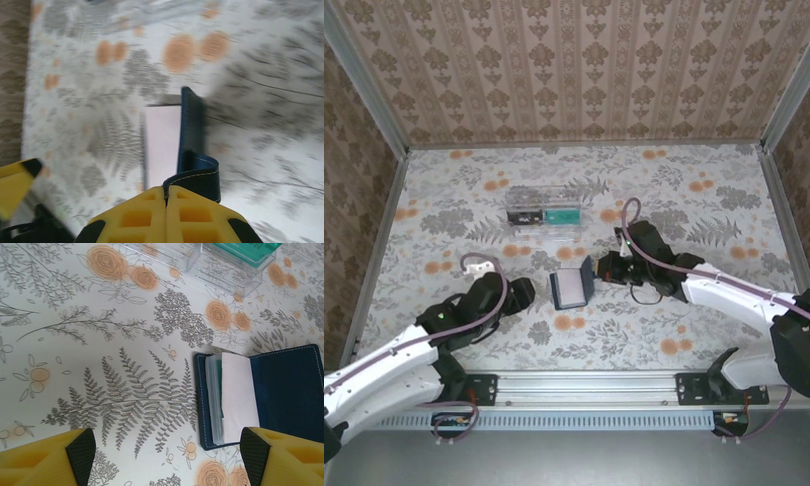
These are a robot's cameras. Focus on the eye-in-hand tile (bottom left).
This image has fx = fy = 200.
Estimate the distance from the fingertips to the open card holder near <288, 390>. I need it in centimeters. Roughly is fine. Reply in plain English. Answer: The straight-line distance between the gripper tips and the open card holder near <288, 390> is 18 centimeters.
